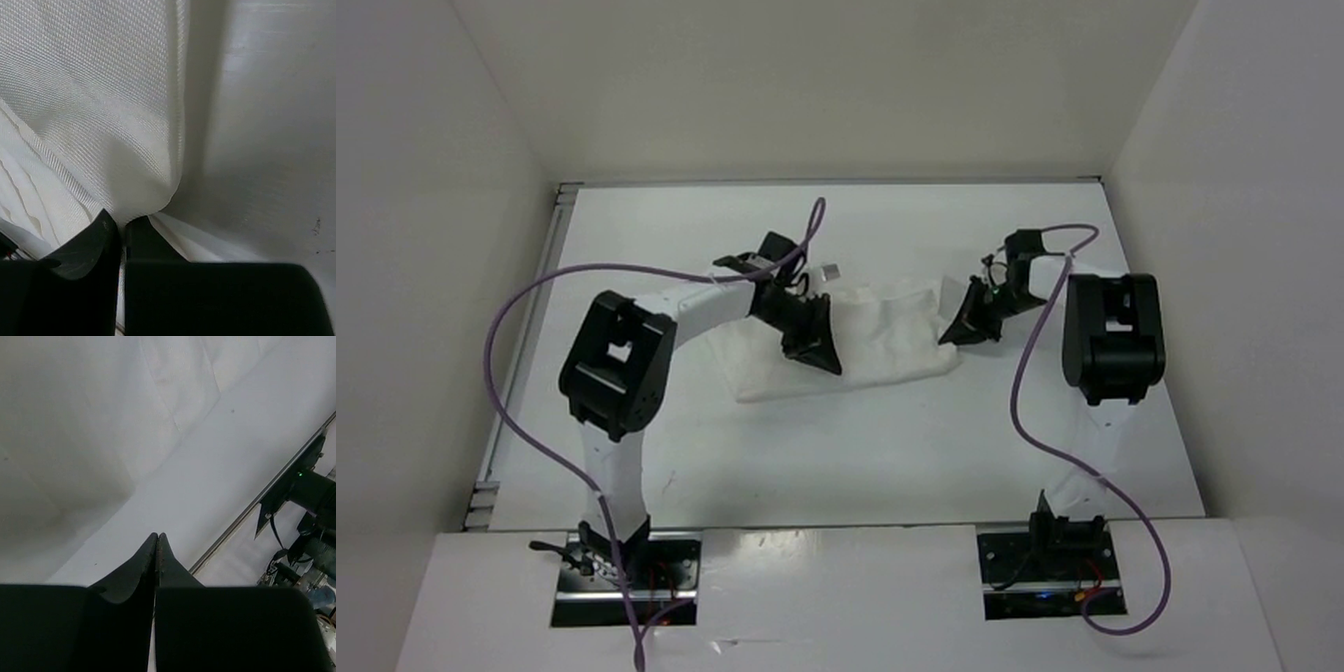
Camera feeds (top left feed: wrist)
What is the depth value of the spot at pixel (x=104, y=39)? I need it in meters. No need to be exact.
Looks like 0.09 m.
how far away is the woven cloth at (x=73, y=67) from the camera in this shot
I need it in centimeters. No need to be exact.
It's 10 cm away.
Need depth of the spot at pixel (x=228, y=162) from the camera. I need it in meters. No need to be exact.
Maybe 0.10 m.
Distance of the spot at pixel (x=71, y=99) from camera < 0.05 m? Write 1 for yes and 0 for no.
0
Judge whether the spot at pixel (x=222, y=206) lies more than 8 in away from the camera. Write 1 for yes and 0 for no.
0
